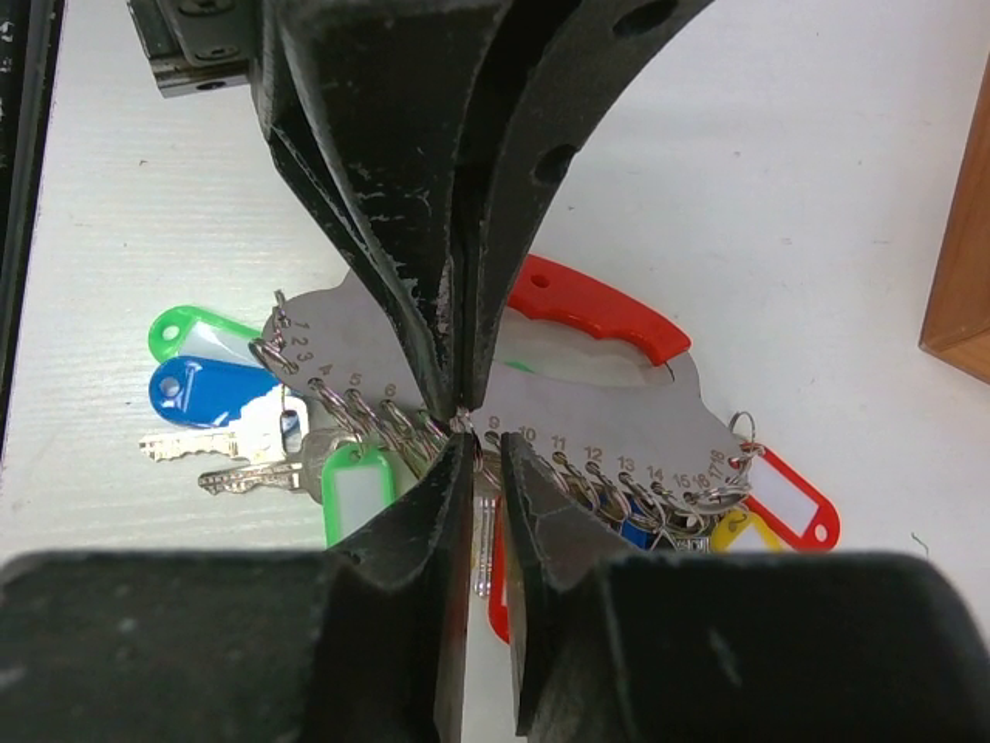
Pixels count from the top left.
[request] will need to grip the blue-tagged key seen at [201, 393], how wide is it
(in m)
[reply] I'd say 0.02 m.
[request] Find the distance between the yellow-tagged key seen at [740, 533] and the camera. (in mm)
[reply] The yellow-tagged key seen at [740, 533] sits about 205 mm away.
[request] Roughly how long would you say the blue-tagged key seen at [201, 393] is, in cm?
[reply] Maybe 3 cm.
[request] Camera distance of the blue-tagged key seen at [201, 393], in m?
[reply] I'd estimate 0.19 m.
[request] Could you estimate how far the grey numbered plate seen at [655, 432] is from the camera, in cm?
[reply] Somewhere near 18 cm.
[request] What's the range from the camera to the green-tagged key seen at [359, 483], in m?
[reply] I'd estimate 0.19 m.
